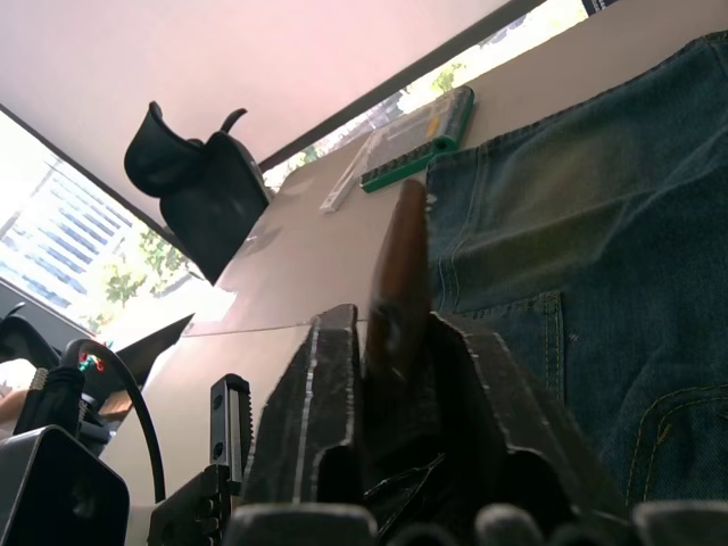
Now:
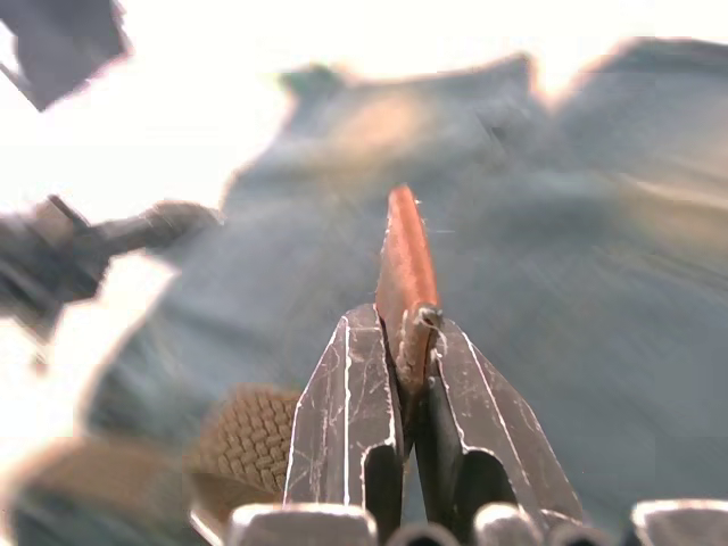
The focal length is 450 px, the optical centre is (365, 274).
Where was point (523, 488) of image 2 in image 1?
on the gripper
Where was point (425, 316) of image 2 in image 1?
moved
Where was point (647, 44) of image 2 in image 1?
out of view
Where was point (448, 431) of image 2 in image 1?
on the gripper
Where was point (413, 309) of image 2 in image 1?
moved
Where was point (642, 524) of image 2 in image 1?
on the gripper
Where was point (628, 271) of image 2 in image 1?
out of view
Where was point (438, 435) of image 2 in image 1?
on the gripper
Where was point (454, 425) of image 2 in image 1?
on the gripper
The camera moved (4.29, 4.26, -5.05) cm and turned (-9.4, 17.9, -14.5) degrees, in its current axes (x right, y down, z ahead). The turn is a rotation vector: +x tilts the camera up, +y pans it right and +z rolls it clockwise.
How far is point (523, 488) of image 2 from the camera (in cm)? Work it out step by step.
In image 1: it moves with the camera, so can't triangulate
Depth by eye ≈ 5.7 cm
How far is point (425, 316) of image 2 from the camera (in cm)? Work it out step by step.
In image 1: it moved, so can't triangulate
Depth by eye ≈ 6.8 cm
